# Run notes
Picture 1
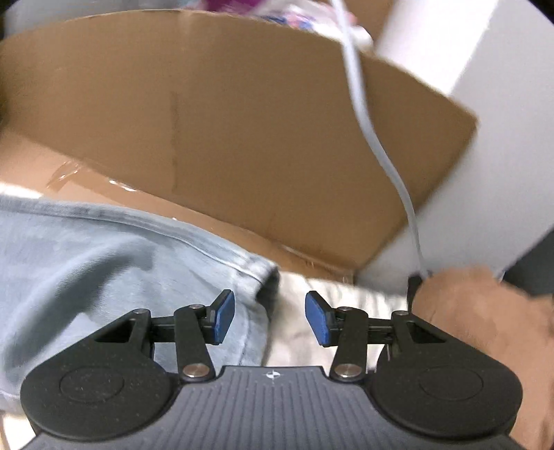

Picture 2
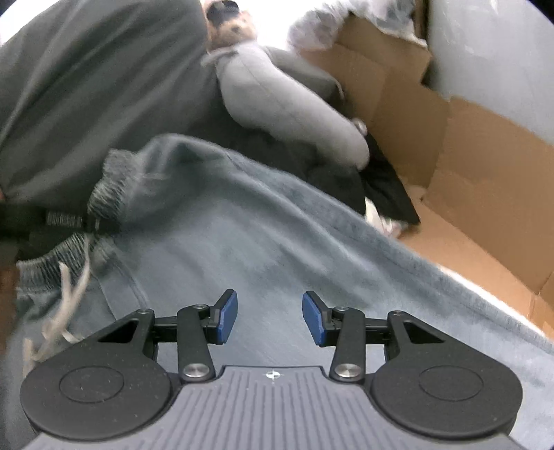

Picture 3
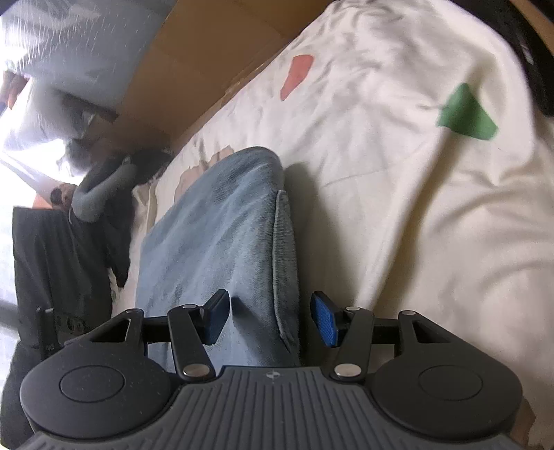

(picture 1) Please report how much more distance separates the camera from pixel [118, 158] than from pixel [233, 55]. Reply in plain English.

Pixel [118, 158] is more remote from the camera than pixel [233, 55] by 109 mm.

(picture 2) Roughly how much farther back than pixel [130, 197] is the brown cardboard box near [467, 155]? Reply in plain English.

Taking pixel [130, 197] as the reference, the brown cardboard box near [467, 155] is farther away by 63 mm.

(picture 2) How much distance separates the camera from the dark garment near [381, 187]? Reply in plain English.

Looking through the camera, the dark garment near [381, 187] is about 389 mm away.

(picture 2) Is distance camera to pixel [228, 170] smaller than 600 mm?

Yep

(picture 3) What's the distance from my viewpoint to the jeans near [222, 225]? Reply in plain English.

Looking through the camera, the jeans near [222, 225] is about 174 mm away.

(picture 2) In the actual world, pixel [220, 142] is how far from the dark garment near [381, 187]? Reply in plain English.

The estimated distance from the dark garment near [381, 187] to pixel [220, 142] is 260 mm.

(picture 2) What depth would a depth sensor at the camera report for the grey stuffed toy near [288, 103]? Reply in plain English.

Seen from the camera, the grey stuffed toy near [288, 103] lies at a depth of 283 mm.

